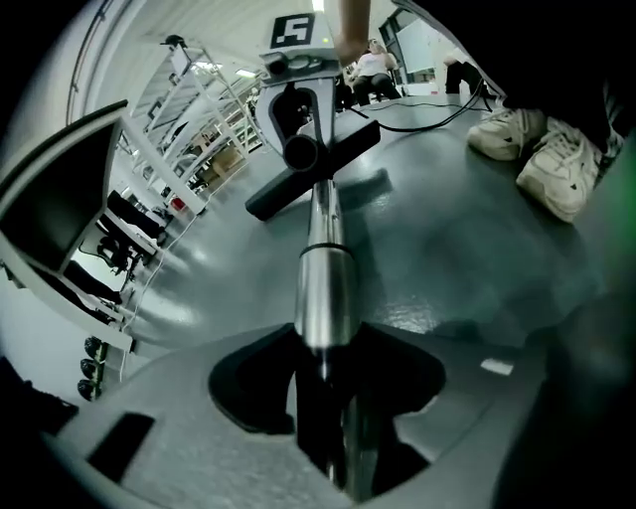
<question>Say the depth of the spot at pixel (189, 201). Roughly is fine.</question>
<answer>about 0.58 metres</answer>
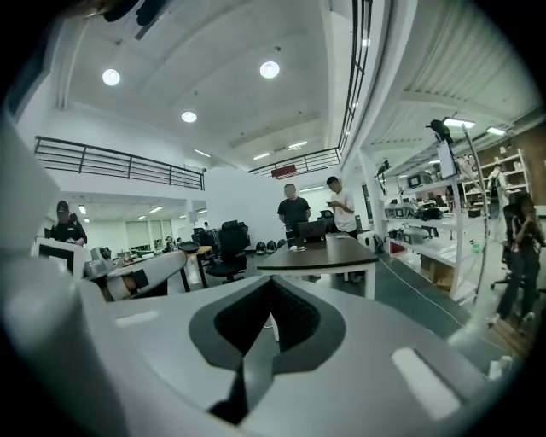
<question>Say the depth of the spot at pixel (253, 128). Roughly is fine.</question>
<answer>about 5.71 metres</answer>
